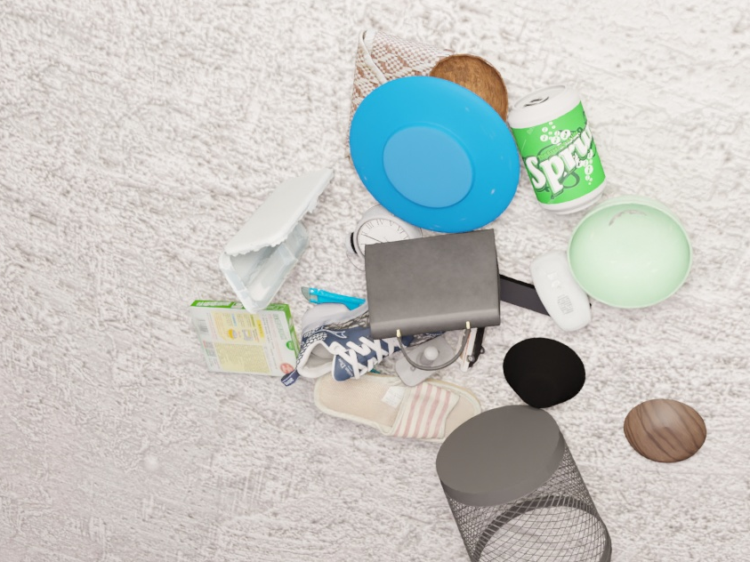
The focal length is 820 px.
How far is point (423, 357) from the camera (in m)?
1.145
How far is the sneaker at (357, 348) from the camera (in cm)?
117.3
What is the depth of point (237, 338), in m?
1.306
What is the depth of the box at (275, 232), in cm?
108.4
